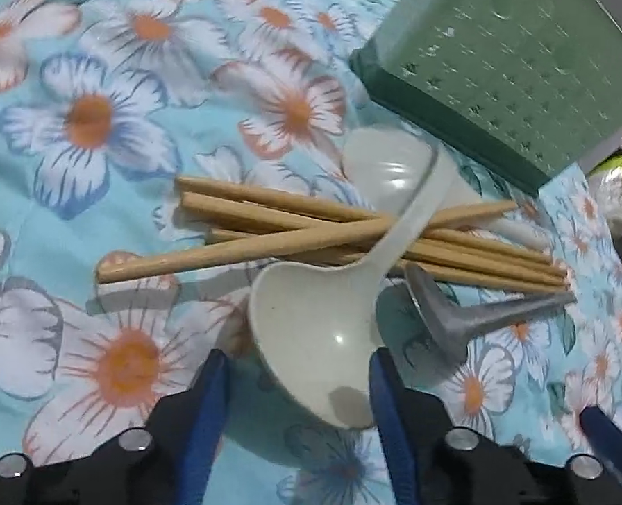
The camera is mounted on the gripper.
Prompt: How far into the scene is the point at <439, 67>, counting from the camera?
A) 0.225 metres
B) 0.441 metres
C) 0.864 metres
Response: A

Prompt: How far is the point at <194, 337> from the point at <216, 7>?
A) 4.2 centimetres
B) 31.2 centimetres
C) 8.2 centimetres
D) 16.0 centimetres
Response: D

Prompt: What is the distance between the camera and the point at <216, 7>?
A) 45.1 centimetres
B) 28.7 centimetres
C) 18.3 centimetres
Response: C

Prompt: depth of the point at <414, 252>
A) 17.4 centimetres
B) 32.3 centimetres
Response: A

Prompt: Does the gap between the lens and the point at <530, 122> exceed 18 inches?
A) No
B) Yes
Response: A

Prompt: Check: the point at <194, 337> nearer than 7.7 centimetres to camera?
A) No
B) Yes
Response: A

